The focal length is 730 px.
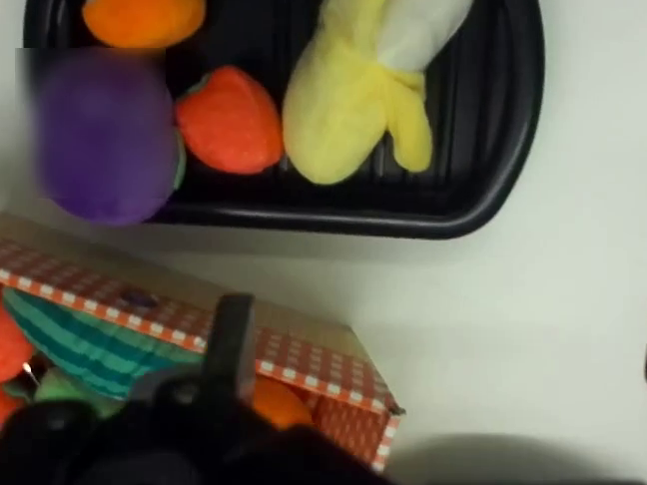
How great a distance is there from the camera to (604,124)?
38.1cm

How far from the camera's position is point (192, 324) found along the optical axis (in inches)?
13.71

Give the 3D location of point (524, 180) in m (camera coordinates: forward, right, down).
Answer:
(0.395, 0.108, -0.034)

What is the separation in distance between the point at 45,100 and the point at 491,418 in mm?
307

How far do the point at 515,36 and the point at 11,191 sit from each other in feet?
0.968

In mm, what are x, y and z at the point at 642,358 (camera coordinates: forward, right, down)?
(422, 180, 66)

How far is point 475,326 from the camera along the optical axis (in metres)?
0.426

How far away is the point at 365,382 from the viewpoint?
351 millimetres

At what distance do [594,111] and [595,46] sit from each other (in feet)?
0.108

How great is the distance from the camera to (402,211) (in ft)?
1.259

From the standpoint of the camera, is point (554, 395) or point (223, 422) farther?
point (554, 395)

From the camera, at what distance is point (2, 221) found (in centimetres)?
41.0

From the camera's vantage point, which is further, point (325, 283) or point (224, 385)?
point (325, 283)

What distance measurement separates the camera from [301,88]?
34.5 cm

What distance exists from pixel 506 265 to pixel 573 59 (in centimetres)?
11.6

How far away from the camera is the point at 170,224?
0.399m

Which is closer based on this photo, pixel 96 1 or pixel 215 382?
pixel 215 382

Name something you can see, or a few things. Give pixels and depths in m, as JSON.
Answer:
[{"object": "black tray", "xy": [524, 64], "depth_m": 0.340}, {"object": "yellow banana toy", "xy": [344, 85], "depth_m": 0.328}, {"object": "purple round toy", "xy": [106, 137], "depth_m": 0.333}, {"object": "red toy", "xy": [231, 120], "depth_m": 0.354}, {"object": "orange toy", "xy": [146, 2], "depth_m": 0.332}]
